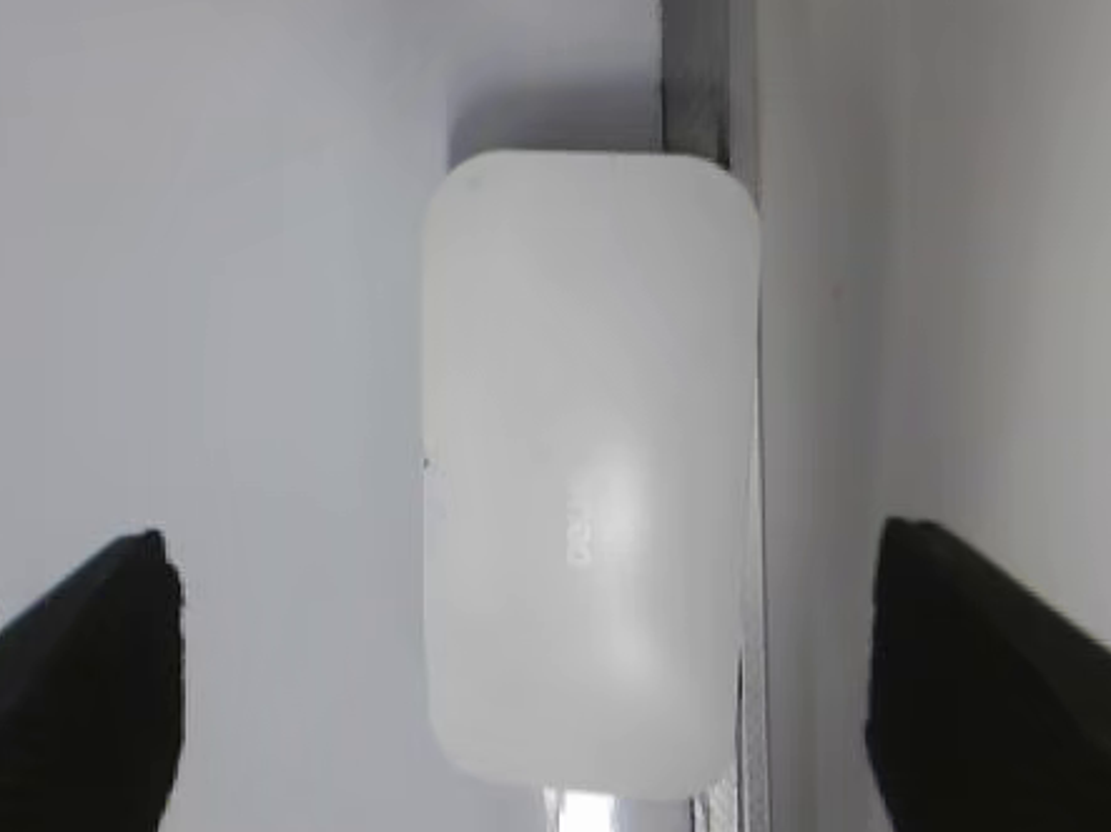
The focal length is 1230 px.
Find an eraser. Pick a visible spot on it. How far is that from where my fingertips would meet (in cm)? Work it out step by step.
Where the fingertips would meet: at (520, 610), depth ~ 12.1 cm
Eraser: at (590, 477), depth ~ 24.2 cm
Forward = object depth - fingertip depth = 24.2 - 12.1 = 12.1 cm
Right of the fingertips ~ 1.3 cm
Down from the fingertips ~ -0.1 cm
Total distance = sqrt(forward**2 + right**2 + down**2) = sqrt(12.1**2 + 1.3**2 + (-0.1)**2) = 12.2 cm
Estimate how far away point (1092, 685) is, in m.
0.089
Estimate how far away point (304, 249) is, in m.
0.263
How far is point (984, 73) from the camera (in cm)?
24.4
